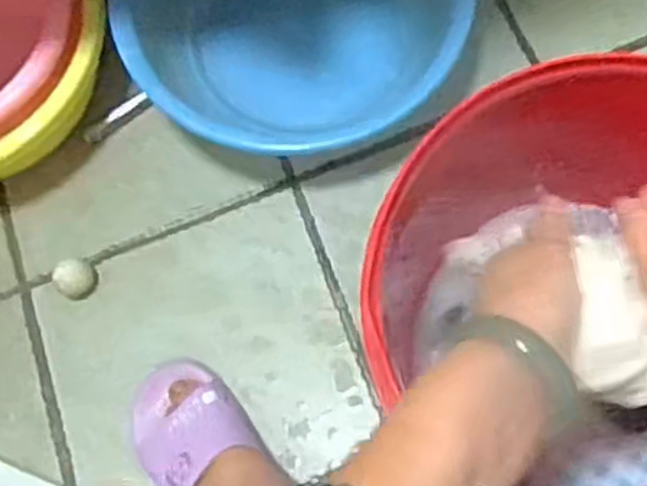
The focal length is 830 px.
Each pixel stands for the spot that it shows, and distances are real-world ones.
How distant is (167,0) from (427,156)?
0.523m

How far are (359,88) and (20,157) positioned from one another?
367 mm

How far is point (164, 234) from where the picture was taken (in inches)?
35.43

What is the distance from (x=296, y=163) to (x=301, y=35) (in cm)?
17.0

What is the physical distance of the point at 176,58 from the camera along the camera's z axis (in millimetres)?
919

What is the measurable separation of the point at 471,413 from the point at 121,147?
2.237 ft

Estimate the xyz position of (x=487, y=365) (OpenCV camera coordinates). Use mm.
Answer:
(71, 52, 353)

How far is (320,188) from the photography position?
2.913 ft

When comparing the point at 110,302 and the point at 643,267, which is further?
the point at 110,302

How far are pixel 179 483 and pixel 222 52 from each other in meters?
0.462

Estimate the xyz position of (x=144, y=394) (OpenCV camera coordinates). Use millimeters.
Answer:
(-169, 145, 833)

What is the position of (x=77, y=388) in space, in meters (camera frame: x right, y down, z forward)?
(-0.242, 0.143, 0.865)

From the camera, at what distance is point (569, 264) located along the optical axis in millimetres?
393

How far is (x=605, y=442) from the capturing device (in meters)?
0.624

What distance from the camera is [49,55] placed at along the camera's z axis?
89.0 cm

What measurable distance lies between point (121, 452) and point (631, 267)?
1.925ft

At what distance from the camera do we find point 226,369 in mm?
843

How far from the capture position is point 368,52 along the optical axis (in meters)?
0.946

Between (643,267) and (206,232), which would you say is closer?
(643,267)

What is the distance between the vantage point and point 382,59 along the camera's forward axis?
938 mm
